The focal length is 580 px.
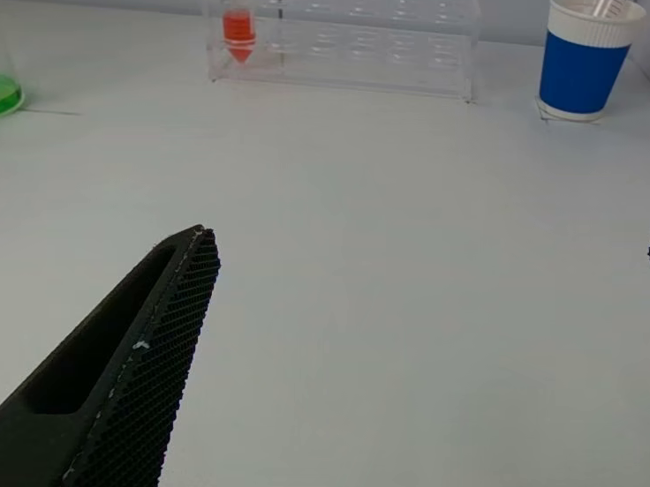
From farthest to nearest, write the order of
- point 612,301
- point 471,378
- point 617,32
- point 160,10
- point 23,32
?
point 160,10 > point 23,32 > point 617,32 > point 612,301 > point 471,378

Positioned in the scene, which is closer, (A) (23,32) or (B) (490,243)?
(B) (490,243)

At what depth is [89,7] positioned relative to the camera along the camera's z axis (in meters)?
0.691

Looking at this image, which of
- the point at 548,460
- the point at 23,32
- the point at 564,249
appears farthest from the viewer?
the point at 23,32

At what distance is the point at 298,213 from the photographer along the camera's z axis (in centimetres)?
36.9

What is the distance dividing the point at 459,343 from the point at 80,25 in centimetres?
56.2

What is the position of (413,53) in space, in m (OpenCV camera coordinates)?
(0.092, -0.194, 0.588)

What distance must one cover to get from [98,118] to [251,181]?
153 millimetres

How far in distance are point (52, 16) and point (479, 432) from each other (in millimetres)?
645

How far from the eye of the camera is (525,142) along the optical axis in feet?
1.480

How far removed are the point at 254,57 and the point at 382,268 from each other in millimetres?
292

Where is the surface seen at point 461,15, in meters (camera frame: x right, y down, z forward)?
(0.156, -0.259, 0.646)

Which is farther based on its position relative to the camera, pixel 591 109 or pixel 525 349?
pixel 591 109

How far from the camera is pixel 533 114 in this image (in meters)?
0.494

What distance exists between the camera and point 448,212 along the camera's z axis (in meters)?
0.372

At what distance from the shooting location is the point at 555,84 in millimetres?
475

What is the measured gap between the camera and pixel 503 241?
348 mm

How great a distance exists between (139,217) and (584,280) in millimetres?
269

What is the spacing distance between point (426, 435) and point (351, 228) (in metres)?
0.151

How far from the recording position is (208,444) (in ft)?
0.781

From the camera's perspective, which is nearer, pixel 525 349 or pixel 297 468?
pixel 297 468

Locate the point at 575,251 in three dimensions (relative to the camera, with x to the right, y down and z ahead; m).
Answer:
(0.155, 0.005, 0.340)

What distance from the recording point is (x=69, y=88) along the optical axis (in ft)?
1.681
